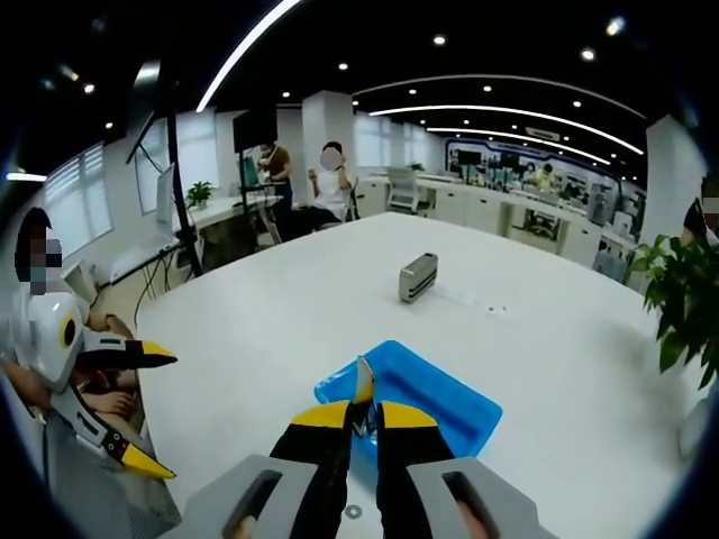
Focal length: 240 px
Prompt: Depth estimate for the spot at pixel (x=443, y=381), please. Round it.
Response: approximately 9in

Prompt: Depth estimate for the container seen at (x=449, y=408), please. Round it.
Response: approximately 9in

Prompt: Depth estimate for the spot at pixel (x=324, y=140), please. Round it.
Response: approximately 120in

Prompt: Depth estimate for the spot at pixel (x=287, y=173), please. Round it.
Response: approximately 84in

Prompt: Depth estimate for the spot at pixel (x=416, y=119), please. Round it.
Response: approximately 187in

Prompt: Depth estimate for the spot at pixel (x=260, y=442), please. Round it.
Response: approximately 8in

